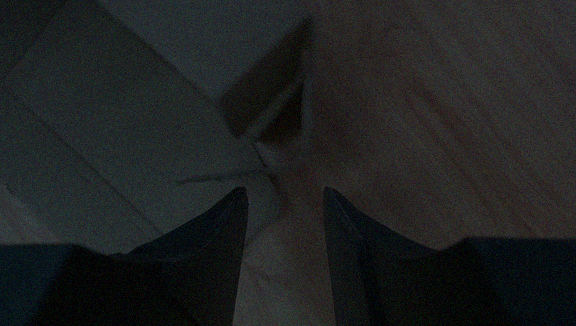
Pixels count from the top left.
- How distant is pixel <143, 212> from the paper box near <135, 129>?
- 6.0 centimetres
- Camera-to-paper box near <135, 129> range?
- 20.8 centimetres
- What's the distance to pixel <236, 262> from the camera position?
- 11.9 centimetres
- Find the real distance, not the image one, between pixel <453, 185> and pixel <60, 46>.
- 29.5 centimetres
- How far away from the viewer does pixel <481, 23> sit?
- 18.5 centimetres
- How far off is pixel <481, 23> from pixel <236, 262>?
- 20.7 centimetres
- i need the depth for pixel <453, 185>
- 18.7 centimetres
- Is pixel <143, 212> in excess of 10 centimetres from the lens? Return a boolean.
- true
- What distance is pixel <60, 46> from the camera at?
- 21.4 centimetres
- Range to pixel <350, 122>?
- 19.4 centimetres
